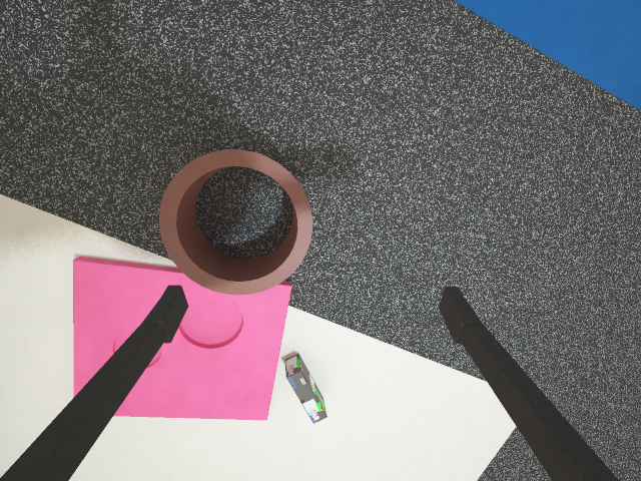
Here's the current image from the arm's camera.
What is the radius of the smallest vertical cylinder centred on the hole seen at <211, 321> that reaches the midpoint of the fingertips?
Approx. 4.0 in
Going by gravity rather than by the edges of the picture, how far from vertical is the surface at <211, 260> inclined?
Approx. 0°
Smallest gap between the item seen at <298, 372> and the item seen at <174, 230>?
Approx. 3.6 in
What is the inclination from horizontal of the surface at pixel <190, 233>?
Approx. 90°
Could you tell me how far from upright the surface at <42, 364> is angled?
Approx. 90°
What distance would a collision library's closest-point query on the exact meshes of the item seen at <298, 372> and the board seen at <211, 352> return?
Approx. 0.3 in
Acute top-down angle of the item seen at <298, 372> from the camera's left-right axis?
Approx. 67°
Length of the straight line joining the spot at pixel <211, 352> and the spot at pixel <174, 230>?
Approx. 4.8 in
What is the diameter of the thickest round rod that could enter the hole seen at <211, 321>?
Approx. 2.1 in
